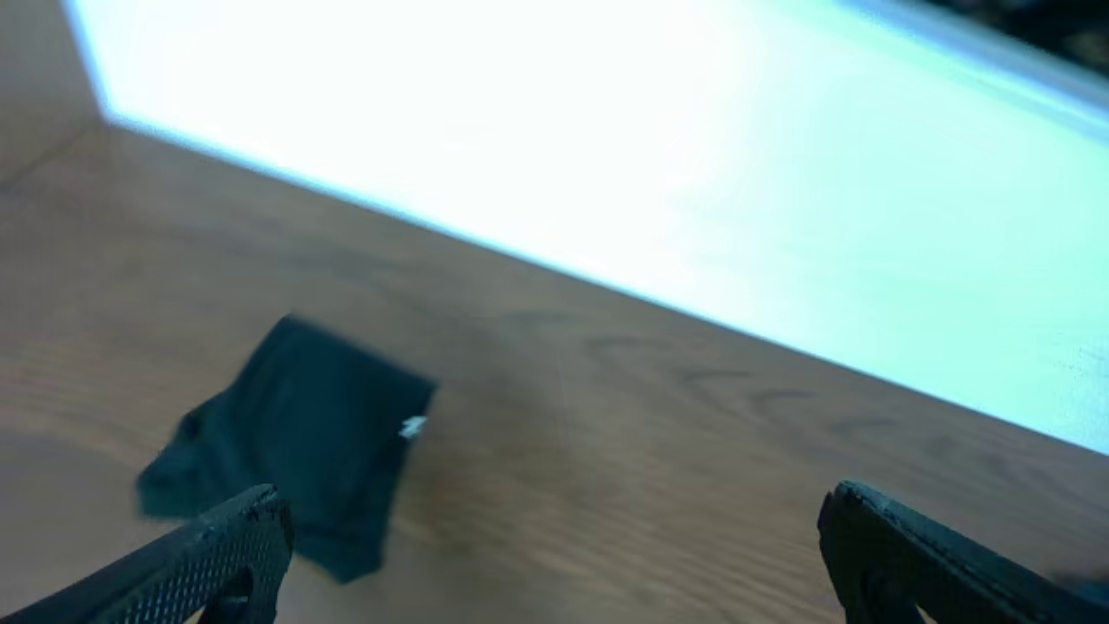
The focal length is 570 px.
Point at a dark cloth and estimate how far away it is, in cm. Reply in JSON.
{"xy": [298, 430], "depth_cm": 45.1}
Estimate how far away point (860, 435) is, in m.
0.666
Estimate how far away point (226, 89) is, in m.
0.578
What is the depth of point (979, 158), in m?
0.497
